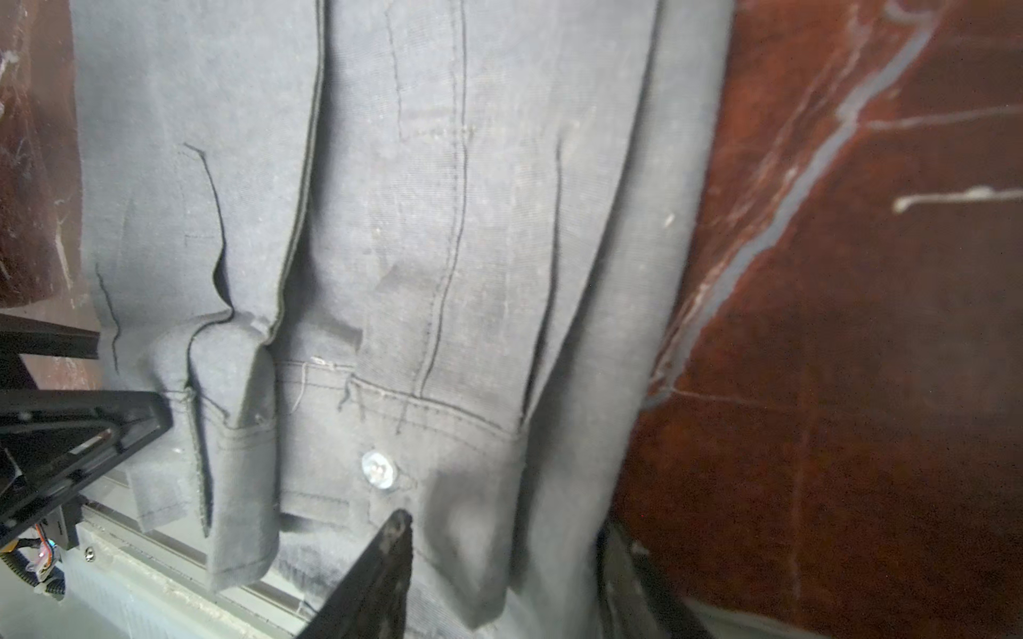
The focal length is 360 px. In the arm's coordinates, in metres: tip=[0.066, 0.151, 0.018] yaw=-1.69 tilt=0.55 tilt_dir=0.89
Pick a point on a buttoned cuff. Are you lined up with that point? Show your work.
Buttoned cuff: at (379, 469)
Going straight down, the gripper lands at: (493, 527)
Offset right in the image ≈ -0.040 m
Offset up in the image ≈ 0.004 m
Image right, in the arm's axes = (cos(yaw), sin(yaw)) = (cos(-1.69), sin(-1.69)) = (-0.119, -0.993)
Image up, in the arm's axes = (-sin(yaw), cos(yaw)) = (0.993, -0.119)
Move = offset right * image right + offset up * image up = -0.040 * (-0.119, -0.993) + 0.004 * (0.993, -0.119) = (0.009, 0.039) m
Goal = tip + move = (0.066, 0.151) + (0.009, 0.039) = (0.075, 0.190) m
Length of the move = sqrt(0.009^2 + 0.039^2) = 0.040 m
Lined up (within 0.02 m)? 0.040 >= 0.02, so no
